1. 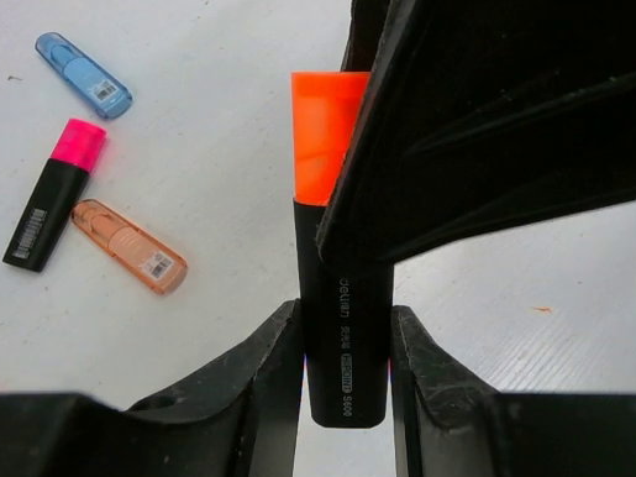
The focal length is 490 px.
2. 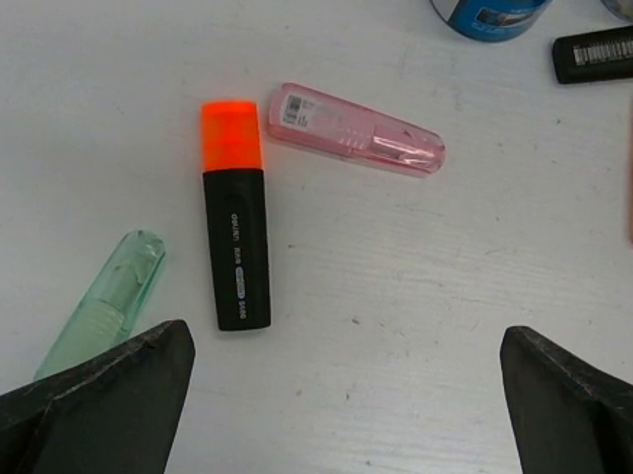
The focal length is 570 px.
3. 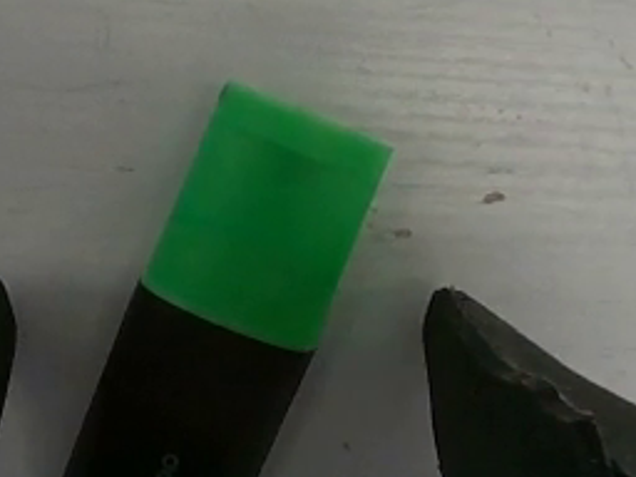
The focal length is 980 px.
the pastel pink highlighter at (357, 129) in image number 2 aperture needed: 2.5 centimeters
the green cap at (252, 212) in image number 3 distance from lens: 13.5 centimeters
